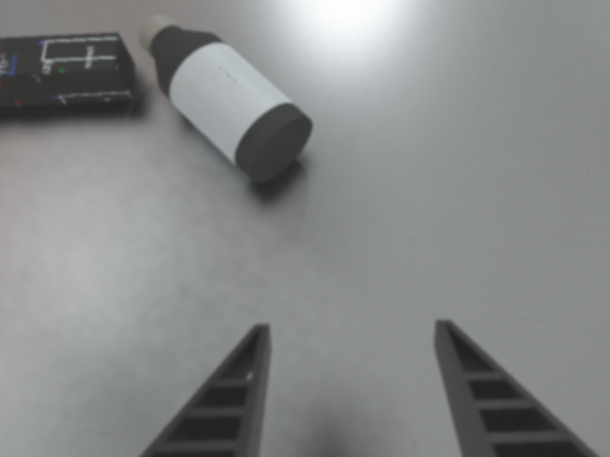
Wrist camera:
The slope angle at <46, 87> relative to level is 90°.
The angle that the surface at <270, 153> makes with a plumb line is 0°.
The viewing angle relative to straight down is 19°.
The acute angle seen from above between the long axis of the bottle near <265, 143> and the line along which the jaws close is 46°.
